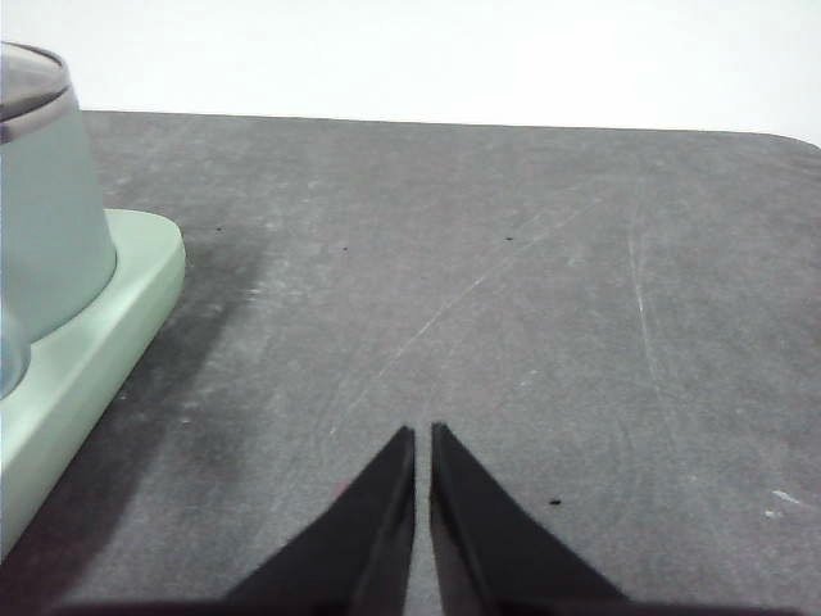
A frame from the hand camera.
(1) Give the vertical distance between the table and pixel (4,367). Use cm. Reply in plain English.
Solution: It's 10.6 centimeters up.
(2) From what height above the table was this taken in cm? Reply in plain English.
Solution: It's 20.9 centimeters up.
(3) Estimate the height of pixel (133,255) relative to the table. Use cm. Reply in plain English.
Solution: It's 5.6 centimeters up.
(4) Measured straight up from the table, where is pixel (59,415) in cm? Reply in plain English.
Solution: Its height is 4.9 centimeters.
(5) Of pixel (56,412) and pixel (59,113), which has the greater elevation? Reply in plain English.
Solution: Pixel (59,113) is higher.
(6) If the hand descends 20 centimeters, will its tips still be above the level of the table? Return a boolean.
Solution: False
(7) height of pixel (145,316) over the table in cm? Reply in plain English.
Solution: It's 4.2 centimeters up.
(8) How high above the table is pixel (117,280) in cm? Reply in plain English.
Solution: Its height is 5.6 centimeters.
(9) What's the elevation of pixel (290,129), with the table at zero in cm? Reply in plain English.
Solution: It's 0.0 centimeters up.
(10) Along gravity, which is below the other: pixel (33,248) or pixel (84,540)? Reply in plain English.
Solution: It's pixel (84,540).
